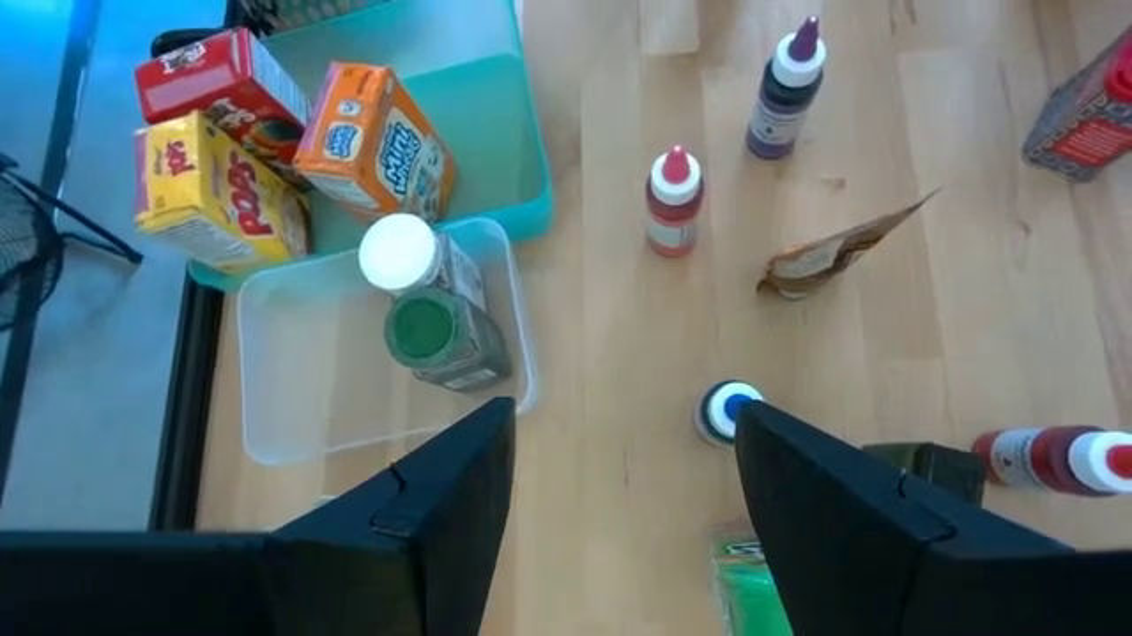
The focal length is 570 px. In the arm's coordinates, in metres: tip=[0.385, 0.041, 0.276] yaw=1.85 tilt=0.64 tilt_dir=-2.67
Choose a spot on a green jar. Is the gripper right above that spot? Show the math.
Green jar: at (446, 343)
Where the gripper would land: (649, 469)
Gap right in the image ≈ -0.102 m
Gap up in the image ≈ 0.062 m
Image right, in the arm's axes = (cos(yaw), sin(yaw)) = (cos(1.85), sin(1.85)) = (-0.276, 0.961)
Image up, in the arm's axes = (-sin(yaw), cos(yaw)) = (-0.961, -0.276)
Move = gap right × image right + gap up × image up = -0.102 × (-0.276, 0.961) + 0.062 × (-0.961, -0.276) = (-0.031, -0.115) m
Target = tip + move = (0.385, 0.041) + (-0.031, -0.115) = (0.354, -0.074) m
Length of the move = √((-0.031)² + (-0.115)²) = 0.119 m
Lined up (within 0.02 m)? 0.119 ≥ 0.02, so no
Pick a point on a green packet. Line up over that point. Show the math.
Green packet: at (745, 590)
Where the gripper would land: (649, 469)
Gap right in the image ≈ 0.042 m
Gap up in the image ≈ -0.055 m
Image right, in the arm's axes = (cos(yaw), sin(yaw)) = (cos(1.85), sin(1.85)) = (-0.276, 0.961)
Image up, in the arm's axes = (-sin(yaw), cos(yaw)) = (-0.961, -0.276)
Move = gap right × image right + gap up × image up = 0.042 × (-0.276, 0.961) + (-0.055) × (-0.961, -0.276) = (0.041, 0.056) m
Target = tip + move = (0.385, 0.041) + (0.041, 0.056) = (0.426, 0.097) m
Length of the move = √(0.041² + 0.056²) = 0.069 m
Lined up to begin with (within 0.02 m)? 0.069 ≥ 0.02, so no
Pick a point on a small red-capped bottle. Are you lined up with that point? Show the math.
Small red-capped bottle: at (674, 191)
Where the gripper would land: (649, 469)
Gap right in the image ≈ 0.022 m
Gap up in the image ≈ 0.148 m
Image right, in the arm's axes = (cos(yaw), sin(yaw)) = (cos(1.85), sin(1.85)) = (-0.276, 0.961)
Image up, in the arm's axes = (-sin(yaw), cos(yaw)) = (-0.961, -0.276)
Move = gap right × image right + gap up × image up = 0.022 × (-0.276, 0.961) + 0.148 × (-0.961, -0.276) = (-0.148, -0.020) m
Target = tip + move = (0.385, 0.041) + (-0.148, -0.020) = (0.237, 0.021) m
Length of the move = √((-0.148)² + (-0.020)²) = 0.149 m
Lined up (within 0.02 m)? 0.149 ≥ 0.02, so no
